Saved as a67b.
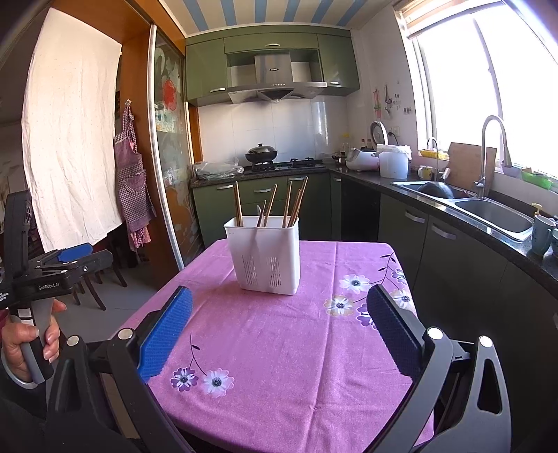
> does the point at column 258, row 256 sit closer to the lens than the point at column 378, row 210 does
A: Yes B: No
A
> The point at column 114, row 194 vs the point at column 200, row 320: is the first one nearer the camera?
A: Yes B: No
B
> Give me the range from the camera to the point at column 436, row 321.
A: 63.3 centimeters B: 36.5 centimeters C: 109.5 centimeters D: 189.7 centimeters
A
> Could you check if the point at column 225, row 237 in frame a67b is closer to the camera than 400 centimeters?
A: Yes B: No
A
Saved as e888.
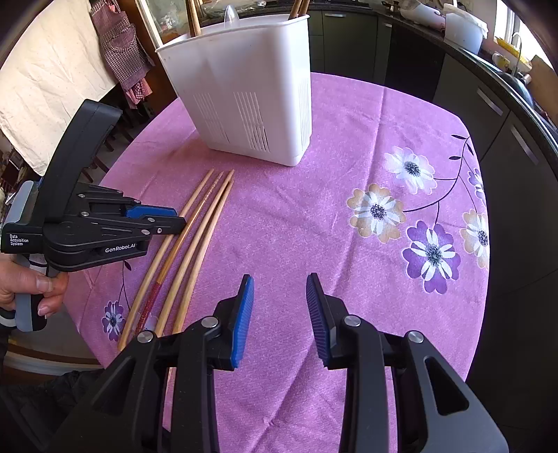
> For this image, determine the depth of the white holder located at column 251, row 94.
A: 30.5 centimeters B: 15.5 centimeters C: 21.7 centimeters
B
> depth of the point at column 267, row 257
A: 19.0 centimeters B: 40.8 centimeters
A
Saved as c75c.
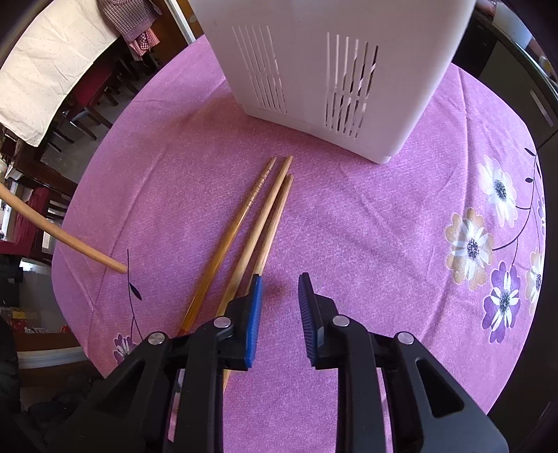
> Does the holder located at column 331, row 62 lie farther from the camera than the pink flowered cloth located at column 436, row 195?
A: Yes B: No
B
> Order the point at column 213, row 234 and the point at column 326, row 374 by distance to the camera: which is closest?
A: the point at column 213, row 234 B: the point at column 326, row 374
B
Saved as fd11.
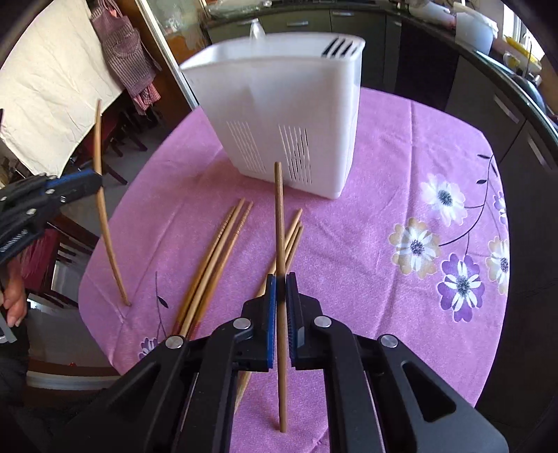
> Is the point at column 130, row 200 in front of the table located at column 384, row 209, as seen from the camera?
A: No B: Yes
A
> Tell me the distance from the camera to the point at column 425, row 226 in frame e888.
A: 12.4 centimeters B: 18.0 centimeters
B
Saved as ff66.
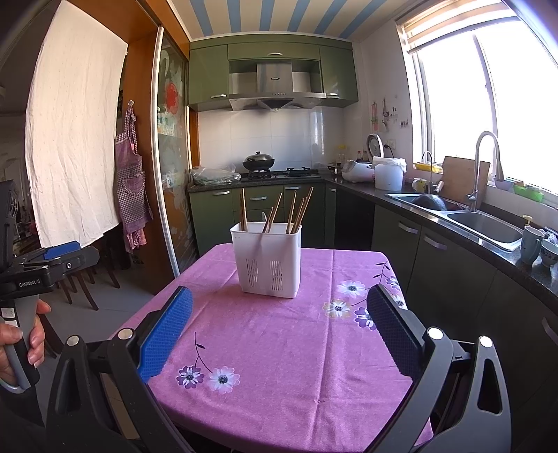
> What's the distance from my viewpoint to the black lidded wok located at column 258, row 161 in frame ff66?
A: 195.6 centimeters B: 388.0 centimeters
A
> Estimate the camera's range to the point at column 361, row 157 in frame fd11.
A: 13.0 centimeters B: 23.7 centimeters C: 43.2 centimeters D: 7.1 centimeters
B
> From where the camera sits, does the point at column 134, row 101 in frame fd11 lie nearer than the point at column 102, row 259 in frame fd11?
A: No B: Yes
A
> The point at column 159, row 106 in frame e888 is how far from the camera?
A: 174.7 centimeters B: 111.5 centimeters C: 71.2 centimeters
B
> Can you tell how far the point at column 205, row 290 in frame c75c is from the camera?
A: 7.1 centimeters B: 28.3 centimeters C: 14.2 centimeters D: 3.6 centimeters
C
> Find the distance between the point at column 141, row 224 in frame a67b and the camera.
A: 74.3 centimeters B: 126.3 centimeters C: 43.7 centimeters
B
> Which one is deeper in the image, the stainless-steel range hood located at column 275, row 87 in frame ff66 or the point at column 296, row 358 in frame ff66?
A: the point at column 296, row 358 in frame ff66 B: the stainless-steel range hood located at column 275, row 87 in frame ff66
B
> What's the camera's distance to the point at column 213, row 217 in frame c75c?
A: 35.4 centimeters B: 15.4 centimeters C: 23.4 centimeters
B
